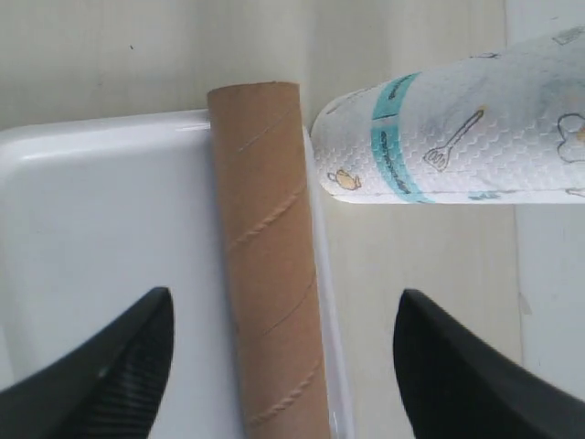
- Do I correct left or right to get aligned with the brown tube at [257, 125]? Format: JSON
- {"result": "left"}
- Where is the paper towel roll at [484, 128] left-right relative to the gripper fingers, and how far? I need it in inches. Format: JSON Positive means right.
- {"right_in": 3.6}
- For the tool to point directly at the brown tube, does it move up or down in the camera picture? Format: JSON
- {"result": "up"}
- Teleop check: in the wrist view, should I jog up or down to line up with the paper towel roll at [484, 128], and how far? I need it in inches. Format: JSON Positive means up.
- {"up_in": 1.2}
- Going 2 inches along the direction the fingers point: short of the paper towel roll at [484, 128] still? Format: JSON
- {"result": true}
- What's the forward offset of the brown tube from the fingertips along the tool axis? I need it in inches. Format: JSON
- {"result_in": 4.9}
